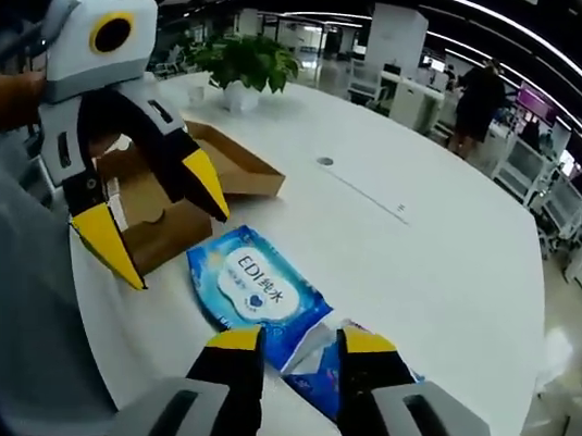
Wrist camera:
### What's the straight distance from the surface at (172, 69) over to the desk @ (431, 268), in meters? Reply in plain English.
The direct distance between the surface at (172, 69) and the desk @ (431, 268) works out to 6.023 meters.

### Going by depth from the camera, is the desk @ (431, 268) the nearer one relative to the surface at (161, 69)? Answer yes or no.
Yes.

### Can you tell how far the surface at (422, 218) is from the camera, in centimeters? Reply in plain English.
In camera coordinates, the surface at (422, 218) has a depth of 43.8 centimeters.

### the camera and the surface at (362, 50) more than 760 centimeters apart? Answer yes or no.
No.

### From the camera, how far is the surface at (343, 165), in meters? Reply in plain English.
In camera coordinates, the surface at (343, 165) has a depth of 0.548 meters.

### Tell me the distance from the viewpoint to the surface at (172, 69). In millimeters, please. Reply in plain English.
The z-distance from the camera to the surface at (172, 69) is 4068 millimeters.

